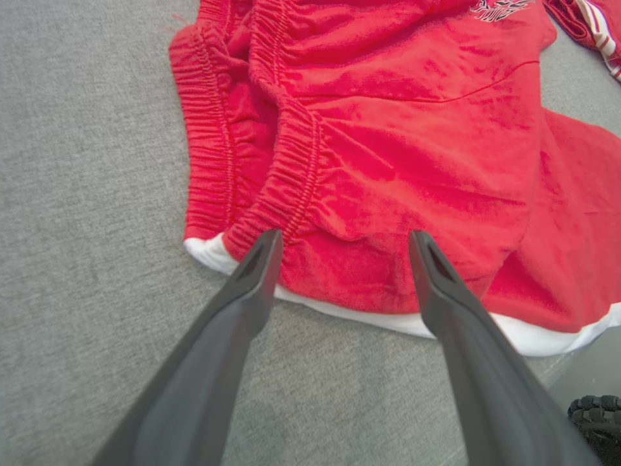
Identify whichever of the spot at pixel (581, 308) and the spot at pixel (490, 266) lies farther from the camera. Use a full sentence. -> Ranking the spot at pixel (581, 308) and the spot at pixel (490, 266) by depth, the farther comes out as the spot at pixel (581, 308).
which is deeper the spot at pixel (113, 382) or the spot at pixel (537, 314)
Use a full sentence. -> Of the spot at pixel (113, 382) and the spot at pixel (537, 314), the camera is farther from the spot at pixel (537, 314).
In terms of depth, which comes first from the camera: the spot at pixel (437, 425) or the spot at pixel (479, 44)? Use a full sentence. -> Of the spot at pixel (437, 425) and the spot at pixel (479, 44), nearest the camera position is the spot at pixel (437, 425).
